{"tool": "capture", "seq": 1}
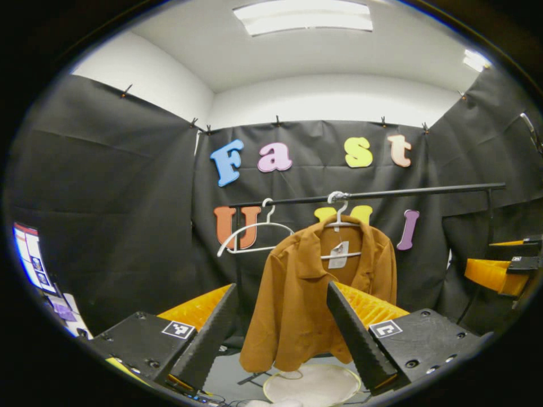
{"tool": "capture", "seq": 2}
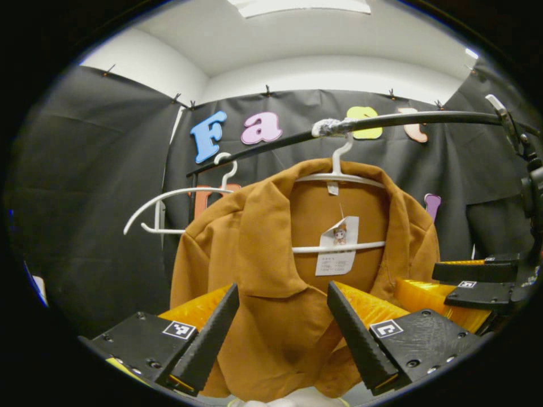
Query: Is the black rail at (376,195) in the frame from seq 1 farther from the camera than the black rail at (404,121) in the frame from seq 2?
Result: Yep
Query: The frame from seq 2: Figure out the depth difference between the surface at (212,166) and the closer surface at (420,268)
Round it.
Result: 9 inches
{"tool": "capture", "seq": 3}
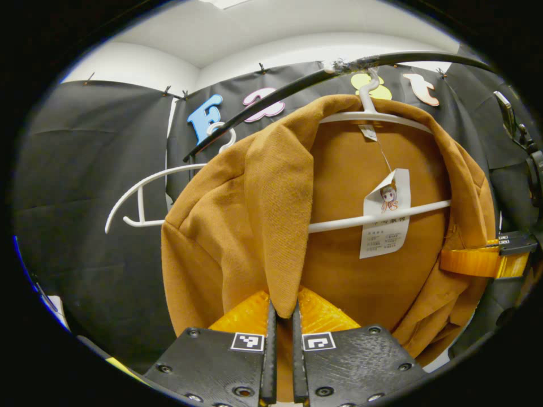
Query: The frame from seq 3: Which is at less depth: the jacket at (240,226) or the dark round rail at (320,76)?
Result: The jacket
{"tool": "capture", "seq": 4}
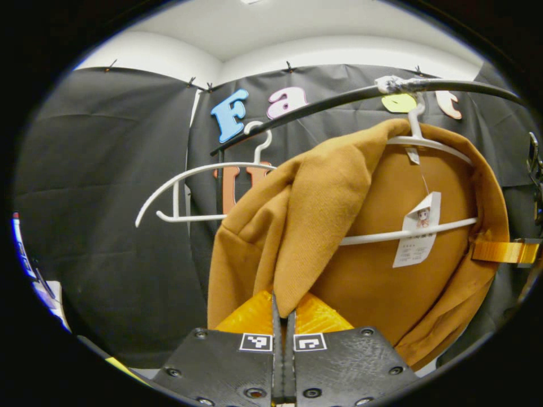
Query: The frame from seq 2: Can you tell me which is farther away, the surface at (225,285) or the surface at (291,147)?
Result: The surface at (291,147)
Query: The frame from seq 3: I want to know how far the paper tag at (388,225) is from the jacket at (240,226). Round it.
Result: 4 inches
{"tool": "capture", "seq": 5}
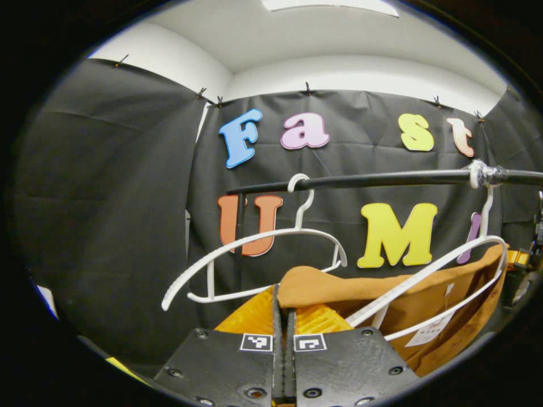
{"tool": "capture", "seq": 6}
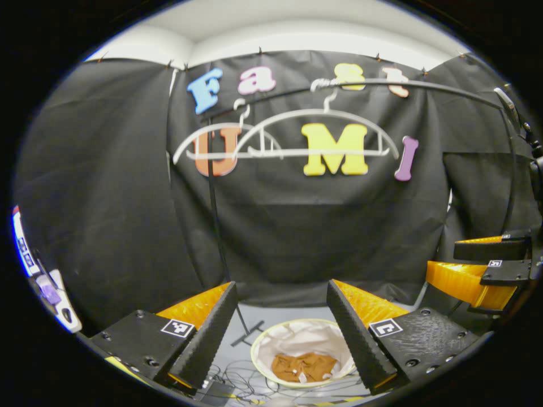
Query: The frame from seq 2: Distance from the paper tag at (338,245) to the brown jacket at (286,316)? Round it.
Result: 4 inches
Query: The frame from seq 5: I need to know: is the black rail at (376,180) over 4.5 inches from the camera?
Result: Yep
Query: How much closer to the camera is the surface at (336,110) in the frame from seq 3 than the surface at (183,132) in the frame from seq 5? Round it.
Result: 26 inches
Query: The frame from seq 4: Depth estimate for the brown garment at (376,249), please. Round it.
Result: 5 inches
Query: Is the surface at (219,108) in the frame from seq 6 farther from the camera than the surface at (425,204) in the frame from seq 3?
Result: Yep
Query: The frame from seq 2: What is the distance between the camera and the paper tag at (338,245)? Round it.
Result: 8 inches
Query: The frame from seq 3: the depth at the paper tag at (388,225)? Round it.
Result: 5 inches
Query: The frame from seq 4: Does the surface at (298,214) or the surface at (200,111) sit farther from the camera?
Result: The surface at (200,111)
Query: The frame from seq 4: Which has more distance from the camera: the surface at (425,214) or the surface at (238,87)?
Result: The surface at (238,87)
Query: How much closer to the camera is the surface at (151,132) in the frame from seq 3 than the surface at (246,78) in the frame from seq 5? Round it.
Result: 28 inches
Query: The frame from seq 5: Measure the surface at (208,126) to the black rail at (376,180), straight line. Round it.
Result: 38 inches
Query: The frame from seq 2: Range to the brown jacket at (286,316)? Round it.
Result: 6 inches
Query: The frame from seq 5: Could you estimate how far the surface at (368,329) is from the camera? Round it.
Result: 2 inches
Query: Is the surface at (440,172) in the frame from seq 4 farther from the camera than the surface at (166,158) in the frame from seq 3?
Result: Nope
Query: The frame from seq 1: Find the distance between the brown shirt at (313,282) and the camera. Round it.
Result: 15 inches
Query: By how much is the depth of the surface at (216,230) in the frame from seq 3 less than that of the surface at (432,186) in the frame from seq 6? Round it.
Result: 22 inches
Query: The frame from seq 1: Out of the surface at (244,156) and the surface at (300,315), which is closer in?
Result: The surface at (300,315)
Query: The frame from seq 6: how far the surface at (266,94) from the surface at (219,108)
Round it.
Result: 10 inches
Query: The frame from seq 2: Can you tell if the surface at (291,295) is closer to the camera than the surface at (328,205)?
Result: Yep
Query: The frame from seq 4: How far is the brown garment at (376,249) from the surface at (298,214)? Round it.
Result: 3 inches
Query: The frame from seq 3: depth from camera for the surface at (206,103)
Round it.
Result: 32 inches
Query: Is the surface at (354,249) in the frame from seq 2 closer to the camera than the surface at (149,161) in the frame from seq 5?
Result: Yep
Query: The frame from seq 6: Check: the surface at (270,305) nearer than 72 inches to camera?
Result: Yep
